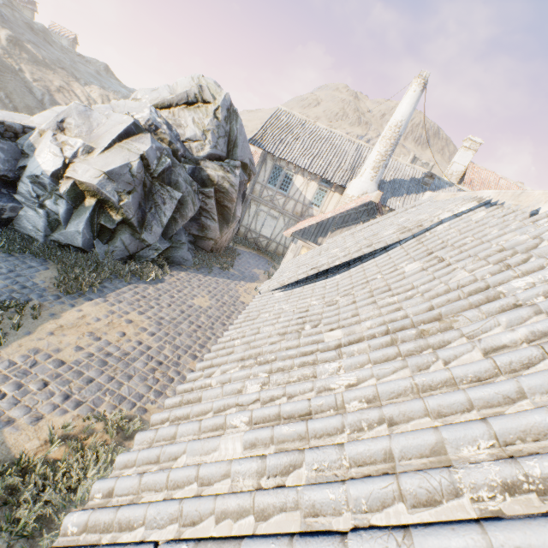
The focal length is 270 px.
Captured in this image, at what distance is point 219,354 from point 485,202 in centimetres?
413

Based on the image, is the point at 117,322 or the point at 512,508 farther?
the point at 117,322

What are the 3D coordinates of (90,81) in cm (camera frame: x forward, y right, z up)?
(5350, -3586, 3753)

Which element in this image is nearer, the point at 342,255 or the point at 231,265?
the point at 342,255

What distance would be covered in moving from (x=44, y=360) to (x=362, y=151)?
61.6 feet

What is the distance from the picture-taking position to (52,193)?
8789mm

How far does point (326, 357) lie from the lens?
2.15 m

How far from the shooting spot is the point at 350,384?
5.65 ft

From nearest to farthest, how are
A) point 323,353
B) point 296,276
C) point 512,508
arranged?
point 512,508 → point 323,353 → point 296,276

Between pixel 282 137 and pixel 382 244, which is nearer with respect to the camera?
pixel 382 244

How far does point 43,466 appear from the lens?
3.87 metres

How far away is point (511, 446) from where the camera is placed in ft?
3.29

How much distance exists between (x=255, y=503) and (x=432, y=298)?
2.06m

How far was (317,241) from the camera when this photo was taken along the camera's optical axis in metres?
11.2

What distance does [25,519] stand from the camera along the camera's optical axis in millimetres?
3422

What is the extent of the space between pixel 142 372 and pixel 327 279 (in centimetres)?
468

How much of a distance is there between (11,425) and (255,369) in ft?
15.4

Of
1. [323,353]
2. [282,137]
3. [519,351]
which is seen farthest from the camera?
[282,137]

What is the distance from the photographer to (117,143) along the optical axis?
9.69 m

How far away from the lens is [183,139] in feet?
38.9

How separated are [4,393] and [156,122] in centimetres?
1038

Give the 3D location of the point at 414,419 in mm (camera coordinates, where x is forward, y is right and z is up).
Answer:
(1277, 657, -677)

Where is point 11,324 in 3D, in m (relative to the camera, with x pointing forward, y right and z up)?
(5.83, -5.59, -1.08)
